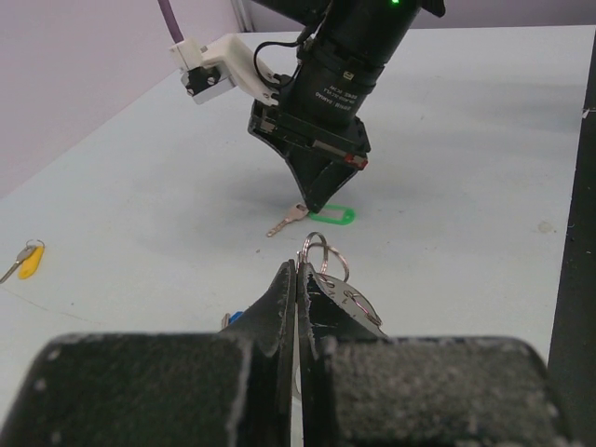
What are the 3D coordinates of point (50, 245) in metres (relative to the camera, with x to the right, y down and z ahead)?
(-0.304, 0.023, 0.437)

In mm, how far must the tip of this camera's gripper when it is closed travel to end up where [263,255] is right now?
209

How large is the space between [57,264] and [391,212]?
37.5 cm

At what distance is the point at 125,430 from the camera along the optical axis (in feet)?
0.097

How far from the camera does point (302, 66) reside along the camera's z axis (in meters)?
0.268

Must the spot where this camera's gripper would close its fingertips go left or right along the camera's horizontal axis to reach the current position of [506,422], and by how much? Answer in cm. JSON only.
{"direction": "right", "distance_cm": 1.9}

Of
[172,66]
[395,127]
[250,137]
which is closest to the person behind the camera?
[395,127]

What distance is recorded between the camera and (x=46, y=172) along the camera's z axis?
0.560m

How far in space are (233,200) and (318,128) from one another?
17.4cm

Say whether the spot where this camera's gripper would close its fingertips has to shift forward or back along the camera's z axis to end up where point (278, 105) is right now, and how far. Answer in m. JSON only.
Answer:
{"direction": "forward", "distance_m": 0.124}

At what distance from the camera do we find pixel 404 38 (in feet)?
2.040

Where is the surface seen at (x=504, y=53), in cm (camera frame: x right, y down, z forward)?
(29.1, -24.7, 51.5)

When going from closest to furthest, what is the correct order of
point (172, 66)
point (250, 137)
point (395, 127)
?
point (395, 127), point (250, 137), point (172, 66)

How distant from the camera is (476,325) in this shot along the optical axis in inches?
10.45

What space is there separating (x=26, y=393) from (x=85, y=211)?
1.667 feet

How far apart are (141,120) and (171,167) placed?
0.598ft

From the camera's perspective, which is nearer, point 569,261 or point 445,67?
point 569,261

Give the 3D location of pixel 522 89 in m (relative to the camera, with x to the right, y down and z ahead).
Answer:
(0.276, -0.170, 0.448)

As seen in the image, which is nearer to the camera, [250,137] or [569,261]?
[569,261]

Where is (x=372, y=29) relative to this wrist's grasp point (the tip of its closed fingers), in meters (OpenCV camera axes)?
(0.048, -0.145, 0.083)

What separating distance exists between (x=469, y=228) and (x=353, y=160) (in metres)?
0.124

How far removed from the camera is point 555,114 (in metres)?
0.405

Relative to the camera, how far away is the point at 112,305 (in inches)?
13.87

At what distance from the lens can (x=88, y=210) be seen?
469 millimetres

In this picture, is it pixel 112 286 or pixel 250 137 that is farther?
pixel 250 137

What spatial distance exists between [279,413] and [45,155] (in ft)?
2.181

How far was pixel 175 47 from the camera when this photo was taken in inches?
9.80
